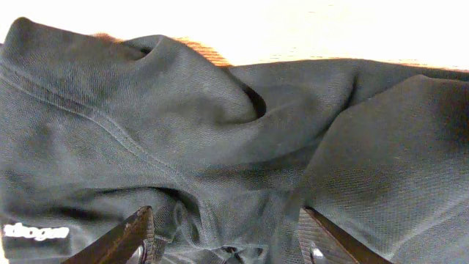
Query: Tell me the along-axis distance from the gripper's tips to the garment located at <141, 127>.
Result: 5.5cm
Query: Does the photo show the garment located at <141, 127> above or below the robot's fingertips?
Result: above
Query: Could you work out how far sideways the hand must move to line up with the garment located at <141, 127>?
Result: left: 5.4cm
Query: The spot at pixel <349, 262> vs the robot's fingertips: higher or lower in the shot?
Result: lower
